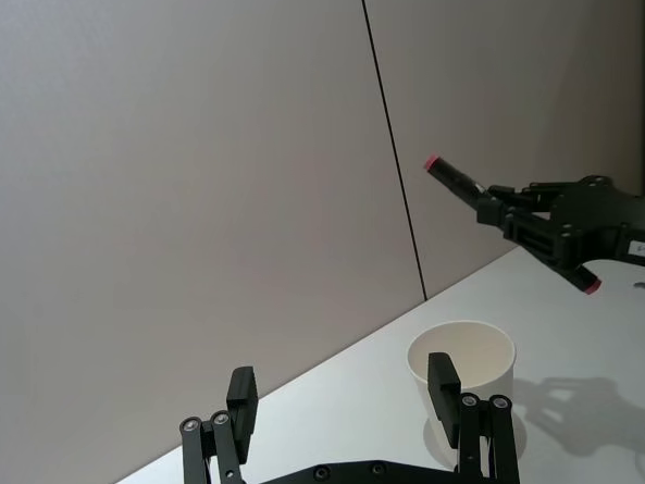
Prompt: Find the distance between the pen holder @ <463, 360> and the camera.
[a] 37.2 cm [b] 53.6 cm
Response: [a] 37.2 cm

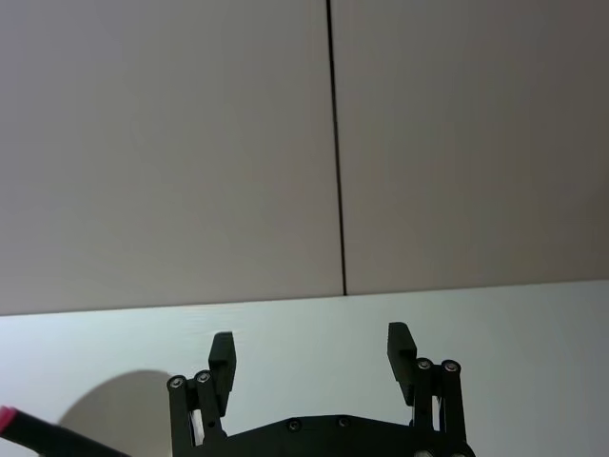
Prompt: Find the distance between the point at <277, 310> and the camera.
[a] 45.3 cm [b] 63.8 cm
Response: [a] 45.3 cm

